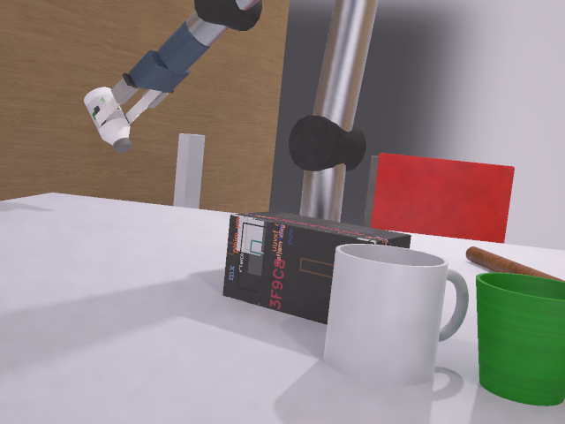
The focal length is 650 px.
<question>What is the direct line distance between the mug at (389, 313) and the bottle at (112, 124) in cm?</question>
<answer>79.5 centimeters</answer>
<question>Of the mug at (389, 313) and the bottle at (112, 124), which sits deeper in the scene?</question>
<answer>the bottle</answer>
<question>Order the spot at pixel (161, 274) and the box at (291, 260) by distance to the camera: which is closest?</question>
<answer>the box at (291, 260)</answer>
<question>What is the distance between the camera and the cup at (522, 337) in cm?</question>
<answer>45.1 centimeters</answer>
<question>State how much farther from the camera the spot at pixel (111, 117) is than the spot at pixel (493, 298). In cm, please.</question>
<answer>67.1 centimeters</answer>
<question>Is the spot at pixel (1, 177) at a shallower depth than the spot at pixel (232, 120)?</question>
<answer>yes</answer>
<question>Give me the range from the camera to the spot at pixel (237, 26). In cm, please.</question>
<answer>102.1 centimeters</answer>
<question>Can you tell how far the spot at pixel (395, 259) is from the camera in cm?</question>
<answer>54.3 centimeters</answer>
